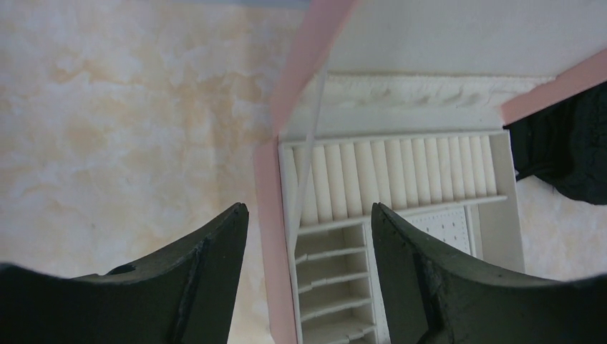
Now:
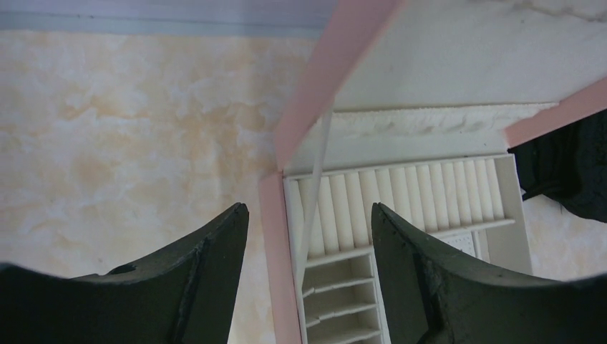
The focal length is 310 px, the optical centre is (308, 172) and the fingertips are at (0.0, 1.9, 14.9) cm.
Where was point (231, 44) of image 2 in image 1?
[227, 11]
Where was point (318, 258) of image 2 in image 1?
[312, 225]
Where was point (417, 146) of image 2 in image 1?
[413, 118]
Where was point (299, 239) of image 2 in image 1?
[292, 205]
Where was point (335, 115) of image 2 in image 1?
[330, 77]
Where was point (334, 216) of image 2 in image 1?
[328, 185]
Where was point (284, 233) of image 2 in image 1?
[278, 202]
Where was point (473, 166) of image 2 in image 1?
[468, 142]
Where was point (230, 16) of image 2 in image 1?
out of view
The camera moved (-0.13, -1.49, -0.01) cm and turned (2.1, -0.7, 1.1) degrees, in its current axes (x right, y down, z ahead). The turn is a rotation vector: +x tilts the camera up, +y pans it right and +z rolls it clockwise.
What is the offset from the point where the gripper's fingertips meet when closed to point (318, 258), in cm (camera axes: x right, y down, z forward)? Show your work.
Match in image 1: (312, 225)
Lens distortion: small
With the camera's turn undone = (312, 225) rotated by (-2.1, 0.7, -1.1) degrees = (317, 237)
Disparity in y = 237 - 258 = -21 px
Pixels from centre = 237 - 172 = 65 px
Depth = (focal length * move down - pixels from centre * move ahead) / disparity = (310 * (-1.49) - 65 * (-0.01)) / (-21) = (-461.9 - (-0.65)) / (-21) = -461.25 / (-21) = 22.0 cm
Right of the camera = (x - centre x) * depth / focal length = (318 - 308) * 22.0 / 310 = 0.7 cm
Down from the camera = (y - centre y) * depth / focal length = (258 - 172) * 22.0 / 310 = 6.1 cm
From the fingertips = (right, down, depth) - fingertips = (0.7, 6.1, 22.0) - (0.0, 1.9, 14.9) = (0.7, 4.2, 7.1) cm
If I closed now, would that point be between the fingertips? no
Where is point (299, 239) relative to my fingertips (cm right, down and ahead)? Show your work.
Match in image 1: (292, 205)
Lens distortion: small
With the camera's turn undone = (292, 205) rotated by (-2.1, 0.7, -1.1) degrees = (296, 217)
Disparity in y = 217 - 239 = -22 px
Pixels from centre = 217 - 172 = 45 px
Depth = (focal length * move down - pixels from centre * move ahead) / disparity = (310 * (-1.49) - 45 * (-0.01)) / (-22) = (-461.9 - (-0.45)) / (-22) = -461.45 / (-22) = 21.0 cm
Right of the camera = (x - centre x) * depth / focal length = (299 - 308) * 21.0 / 310 = -0.6 cm
Down from the camera = (y - centre y) * depth / focal length = (239 - 172) * 21.0 / 310 = 4.5 cm
From the fingertips = (right, down, depth) - fingertips = (-0.6, 4.5, 21.0) - (0.0, 1.9, 14.9) = (-0.6, 2.6, 6.1) cm
If I closed now, would that point be between the fingertips? no
